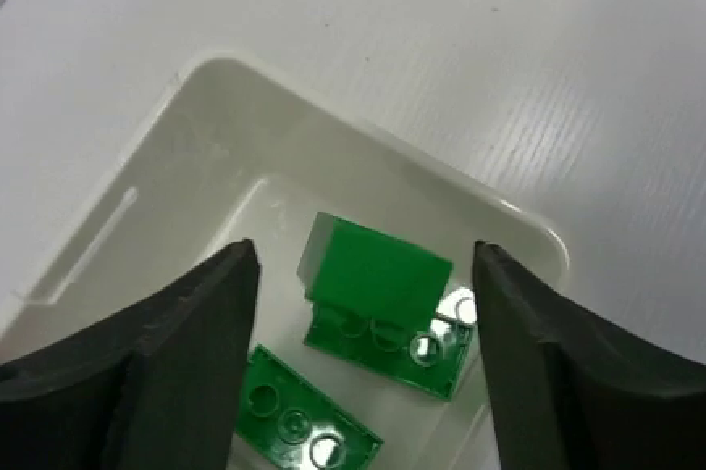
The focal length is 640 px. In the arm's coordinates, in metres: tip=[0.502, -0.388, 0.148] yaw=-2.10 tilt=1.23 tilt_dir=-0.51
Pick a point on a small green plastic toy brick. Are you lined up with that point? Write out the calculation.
Small green plastic toy brick: at (289, 420)
Going straight down, the gripper lands at: (394, 323)
Offset right in the image ≈ -0.042 m
Offset up in the image ≈ -0.036 m
Image right, in the arm's axes = (cos(yaw), sin(yaw)) = (cos(-2.10), sin(-2.10)) = (-0.505, -0.863)
Image up, in the arm's axes = (-sin(yaw), cos(yaw)) = (0.863, -0.505)
Move = offset right * image right + offset up * image up = -0.042 * (-0.505, -0.863) + (-0.036) * (0.863, -0.505) = (-0.010, 0.054) m
New position = tip + move = (0.502, -0.388) + (-0.010, 0.054) = (0.492, -0.334) m
Distance to move = sqrt((-0.010)^2 + 0.054^2) = 0.055 m
Lined up (within 0.02 m)? 0.055 >= 0.02, so no
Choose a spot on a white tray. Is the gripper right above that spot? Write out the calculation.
White tray: at (239, 155)
Going straight down, the gripper lands at: (394, 323)
Offset right in the image ≈ -0.064 m
Offset up in the image ≈ 0.069 m
Image right, in the arm's axes = (cos(yaw), sin(yaw)) = (cos(-2.10), sin(-2.10)) = (-0.505, -0.863)
Image up, in the arm's axes = (-sin(yaw), cos(yaw)) = (0.863, -0.505)
Move = offset right * image right + offset up * image up = -0.064 * (-0.505, -0.863) + 0.069 * (0.863, -0.505) = (0.092, 0.020) m
New position = tip + move = (0.502, -0.388) + (0.092, 0.020) = (0.594, -0.368) m
Distance to move = sqrt(0.092^2 + 0.020^2) = 0.094 m
Lined up (within 0.02 m)? 0.094 >= 0.02, so no
